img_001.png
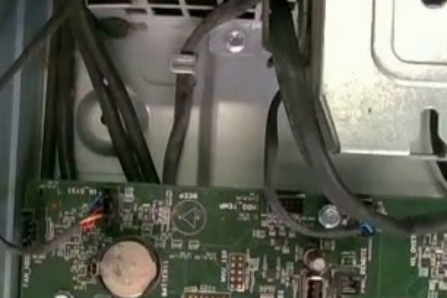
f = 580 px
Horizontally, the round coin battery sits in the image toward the left.
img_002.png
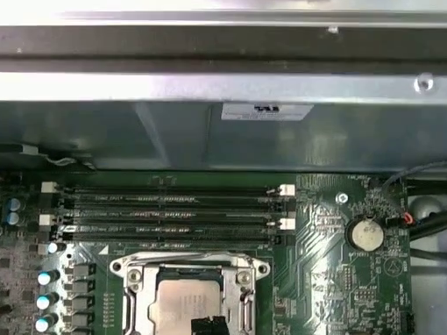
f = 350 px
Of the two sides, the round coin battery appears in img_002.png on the right.
